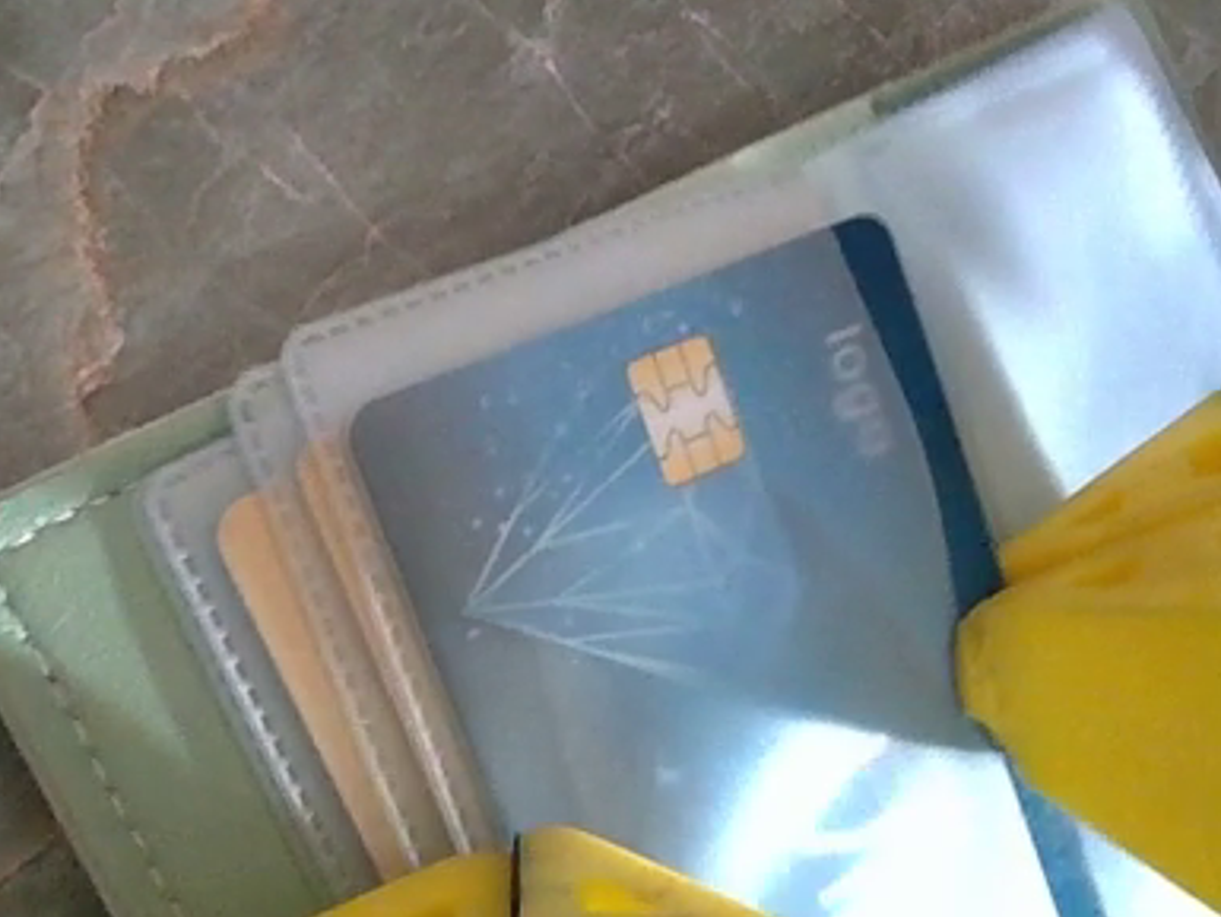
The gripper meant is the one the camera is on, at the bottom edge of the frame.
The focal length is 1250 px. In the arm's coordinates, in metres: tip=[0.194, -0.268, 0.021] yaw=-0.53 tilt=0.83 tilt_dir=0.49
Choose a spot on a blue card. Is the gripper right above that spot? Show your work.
Blue card: pixel (696, 601)
Where the gripper would land: (461, 889)
Gap right in the picture: about 0.014 m
Gap up in the picture: about 0.023 m
Picture right, in the arm's axes = (cos(yaw), sin(yaw)) = (cos(-0.53), sin(-0.53)) = (0.863, -0.506)
Picture up, in the arm's axes = (-sin(yaw), cos(yaw)) = (0.506, 0.863)
Move = gap right * picture right + gap up * picture up = 0.014 * (0.863, -0.506) + 0.023 * (0.506, 0.863) = (0.024, 0.013) m
New position = tip + move = (0.194, -0.268) + (0.024, 0.013) = (0.218, -0.255) m
Distance to move = sqrt(0.024^2 + 0.013^2) = 0.027 m
Lined up (within 0.02 m)? 0.027 >= 0.02, so no
